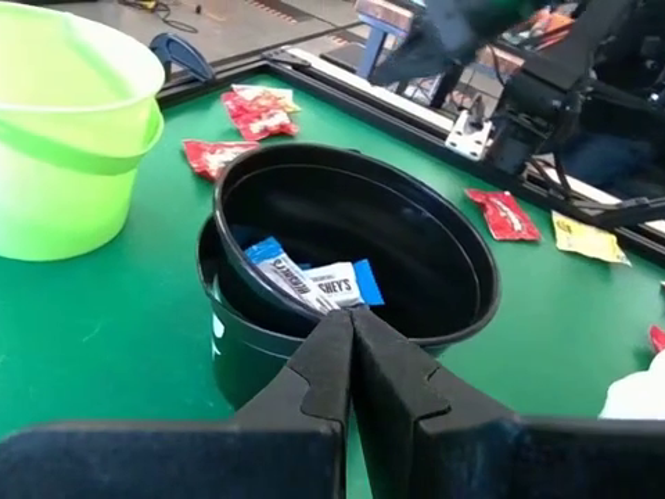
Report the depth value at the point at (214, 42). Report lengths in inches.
126.1 inches

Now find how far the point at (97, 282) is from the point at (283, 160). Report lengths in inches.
5.8 inches

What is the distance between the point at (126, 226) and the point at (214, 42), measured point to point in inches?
130.3 inches

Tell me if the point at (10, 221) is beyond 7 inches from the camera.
yep

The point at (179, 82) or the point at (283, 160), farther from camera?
the point at (179, 82)

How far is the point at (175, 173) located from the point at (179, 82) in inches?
6.8 inches

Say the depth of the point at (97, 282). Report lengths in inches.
11.2 inches

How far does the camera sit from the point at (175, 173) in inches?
15.7 inches

